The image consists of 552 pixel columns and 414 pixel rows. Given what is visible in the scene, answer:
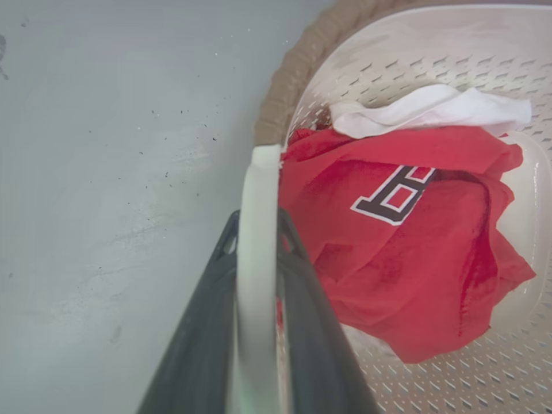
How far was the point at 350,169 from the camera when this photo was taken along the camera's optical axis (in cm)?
19.8

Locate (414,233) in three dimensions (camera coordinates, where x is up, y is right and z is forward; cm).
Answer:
(-1.9, 10.2, 20.9)

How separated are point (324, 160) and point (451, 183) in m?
0.102

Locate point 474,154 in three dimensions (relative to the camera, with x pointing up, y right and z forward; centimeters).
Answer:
(3.7, 14.1, 20.0)

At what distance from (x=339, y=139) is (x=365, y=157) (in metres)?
0.022

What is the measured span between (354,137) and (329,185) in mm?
39

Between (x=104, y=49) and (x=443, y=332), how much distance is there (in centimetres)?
38.3

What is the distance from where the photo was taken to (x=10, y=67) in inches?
10.17

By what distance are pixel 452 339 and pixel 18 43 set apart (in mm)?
463

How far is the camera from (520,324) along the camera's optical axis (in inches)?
10.70

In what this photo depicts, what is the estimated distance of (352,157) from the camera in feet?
0.639

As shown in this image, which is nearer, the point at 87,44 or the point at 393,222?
the point at 393,222

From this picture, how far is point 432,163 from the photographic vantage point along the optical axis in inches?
7.99

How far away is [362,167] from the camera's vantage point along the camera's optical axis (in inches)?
7.86

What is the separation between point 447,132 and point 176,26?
26.5cm

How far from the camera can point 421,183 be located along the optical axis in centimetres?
20.2

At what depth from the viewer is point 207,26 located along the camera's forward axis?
27.2 cm

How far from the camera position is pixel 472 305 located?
0.203m

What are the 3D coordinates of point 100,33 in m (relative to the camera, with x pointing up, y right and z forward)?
(0.173, -0.173, 0.263)
